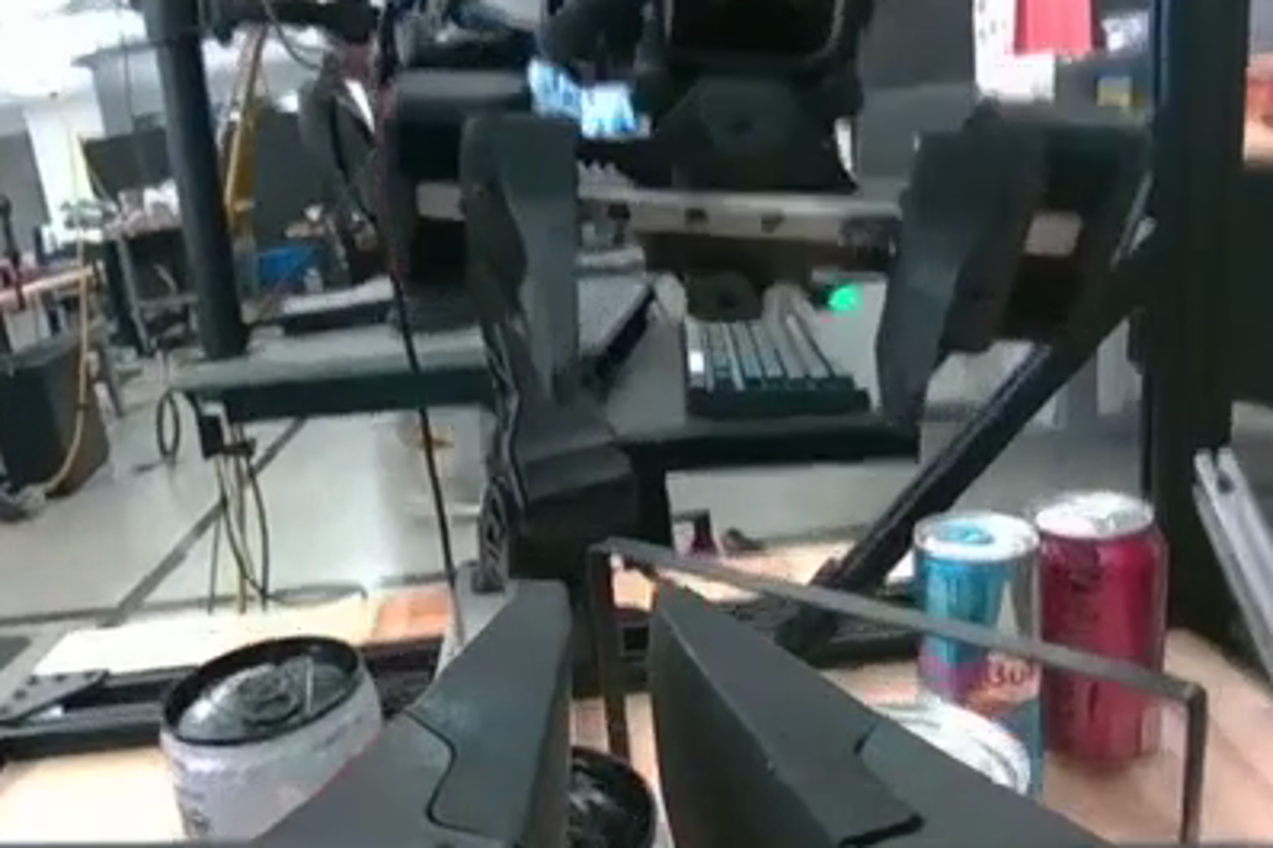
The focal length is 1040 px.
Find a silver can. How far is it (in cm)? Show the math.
Position in the image: (993, 740)
Endpoints: (910, 702), (1031, 774)
Size in the image = √((1031 - 910)² + (774 - 702)²) = 141 px
Physical size ≈ 3.6 cm
Distance = focal length · physical size / size in the image = 1040 · 3.6 / 141 = 26.6 cm
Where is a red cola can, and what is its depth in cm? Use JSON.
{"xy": [1098, 529], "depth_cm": 46.7}
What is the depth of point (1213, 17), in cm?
50.3
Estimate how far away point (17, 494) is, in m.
4.01
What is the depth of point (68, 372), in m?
4.28
